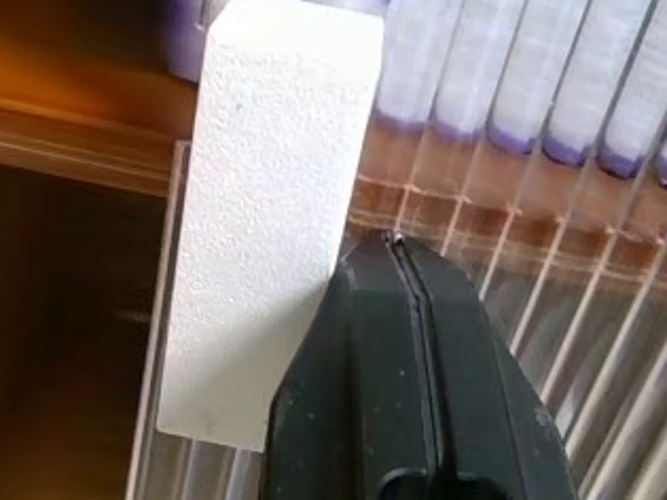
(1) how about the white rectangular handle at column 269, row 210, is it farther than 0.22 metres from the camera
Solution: No
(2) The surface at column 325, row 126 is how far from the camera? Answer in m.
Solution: 0.091 metres
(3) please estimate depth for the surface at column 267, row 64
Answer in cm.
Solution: 9.1 centimetres
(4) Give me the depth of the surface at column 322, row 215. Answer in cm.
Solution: 9.6 centimetres
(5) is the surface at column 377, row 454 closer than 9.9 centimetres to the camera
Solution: Yes
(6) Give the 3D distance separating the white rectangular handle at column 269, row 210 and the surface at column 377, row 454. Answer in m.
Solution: 0.034 metres
